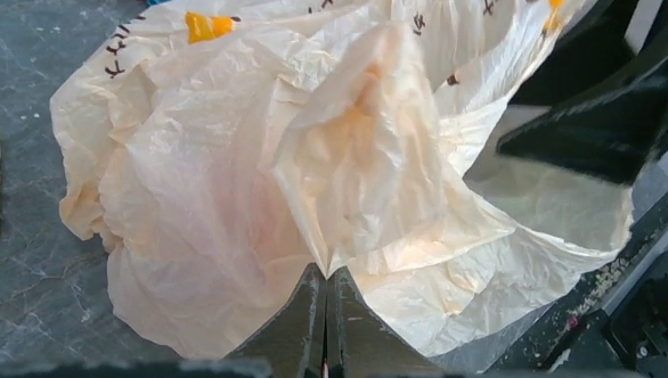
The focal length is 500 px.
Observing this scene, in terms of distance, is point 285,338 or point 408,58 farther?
point 408,58

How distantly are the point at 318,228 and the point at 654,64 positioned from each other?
0.684ft

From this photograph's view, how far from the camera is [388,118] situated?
144mm

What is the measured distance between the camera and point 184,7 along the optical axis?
0.735 ft

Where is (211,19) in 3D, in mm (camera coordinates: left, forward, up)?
(53, 216, 73)

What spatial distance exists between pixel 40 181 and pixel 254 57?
0.567ft

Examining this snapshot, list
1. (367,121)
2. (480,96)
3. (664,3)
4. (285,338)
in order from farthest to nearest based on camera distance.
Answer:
(664,3) → (480,96) → (367,121) → (285,338)

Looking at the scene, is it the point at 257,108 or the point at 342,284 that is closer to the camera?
the point at 342,284

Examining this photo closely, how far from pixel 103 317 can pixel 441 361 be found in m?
0.225

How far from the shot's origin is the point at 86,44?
347 millimetres

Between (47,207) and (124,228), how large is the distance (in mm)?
121

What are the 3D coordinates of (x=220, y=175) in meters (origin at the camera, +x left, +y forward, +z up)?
(0.039, 0.170, 0.004)

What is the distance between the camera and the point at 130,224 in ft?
0.612

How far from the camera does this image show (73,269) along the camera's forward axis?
265 mm

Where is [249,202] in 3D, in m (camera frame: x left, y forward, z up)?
(0.028, 0.163, -0.004)

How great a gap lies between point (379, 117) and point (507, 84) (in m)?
0.080

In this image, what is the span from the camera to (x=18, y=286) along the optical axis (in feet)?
0.818

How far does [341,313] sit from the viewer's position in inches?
3.96

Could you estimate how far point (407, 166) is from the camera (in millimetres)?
148

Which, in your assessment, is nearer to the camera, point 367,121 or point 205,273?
point 367,121

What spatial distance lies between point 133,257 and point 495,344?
294 millimetres

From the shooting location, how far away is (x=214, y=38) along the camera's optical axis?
20.7 centimetres

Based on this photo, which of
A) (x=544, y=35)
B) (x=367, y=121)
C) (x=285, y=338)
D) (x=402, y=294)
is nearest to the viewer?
(x=285, y=338)
